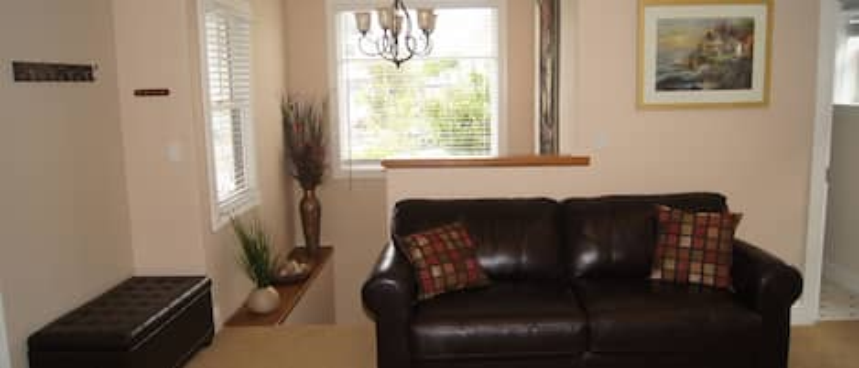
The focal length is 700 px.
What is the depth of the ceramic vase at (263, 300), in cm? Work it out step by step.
Edge pixels: (246, 300), (280, 300)
Physical size ≈ 21.4 cm
Apparent size = 280 − 246 = 34 px
Distance from the camera = focal length × physical size ÷ apparent size = 700 × 21.4 ÷ 34 = 440.6 cm
